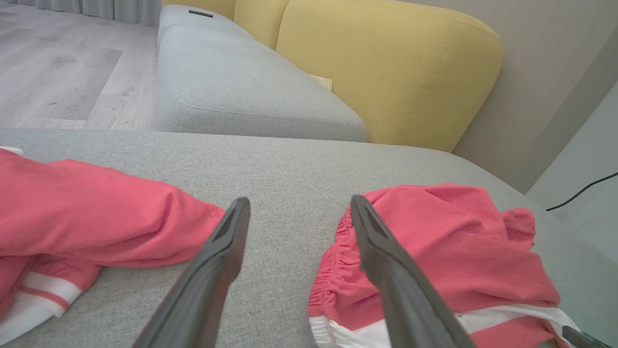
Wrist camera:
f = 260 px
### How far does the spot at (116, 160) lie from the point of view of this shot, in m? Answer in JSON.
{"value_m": 0.266}

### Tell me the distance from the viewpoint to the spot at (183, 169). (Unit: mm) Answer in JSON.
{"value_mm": 280}

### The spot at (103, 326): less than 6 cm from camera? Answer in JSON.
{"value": false}

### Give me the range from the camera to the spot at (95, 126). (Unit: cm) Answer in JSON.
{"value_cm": 95.6}

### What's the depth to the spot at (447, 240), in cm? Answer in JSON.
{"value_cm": 21.7}

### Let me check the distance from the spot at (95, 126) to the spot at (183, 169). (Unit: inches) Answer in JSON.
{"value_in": 38.5}

